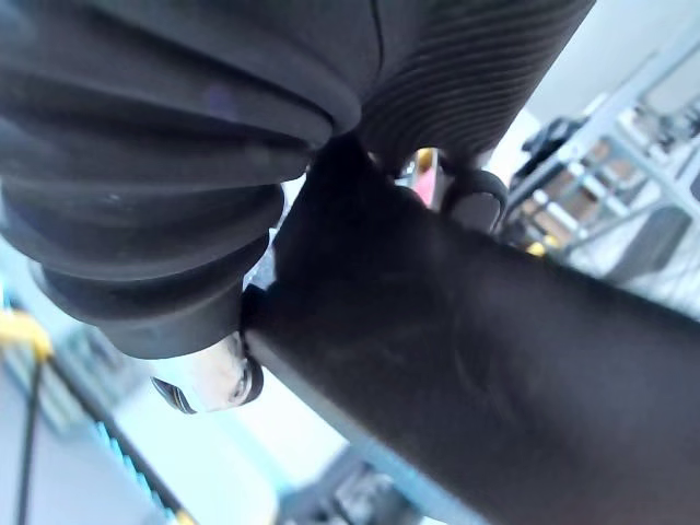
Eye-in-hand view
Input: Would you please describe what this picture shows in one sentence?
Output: Large black parts, one with thick rounded ridges and another with fine ribbing, fill most of a tilted close-up view, with a bright, blurry indoor space behind them.
Input: Find the distance between the point at (621, 318) and the camera. Measure in centimetres.
Output: 7.5 cm
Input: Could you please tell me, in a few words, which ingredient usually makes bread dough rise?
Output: Yeast.
Input: Tell me the distance from the camera to the spot located at (491, 371). Measure in centimetres.
Output: 7.6 cm
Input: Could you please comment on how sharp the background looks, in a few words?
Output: Blurry and overexposed in places.
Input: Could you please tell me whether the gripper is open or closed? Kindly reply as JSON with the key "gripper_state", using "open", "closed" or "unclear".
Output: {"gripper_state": "unclear"}
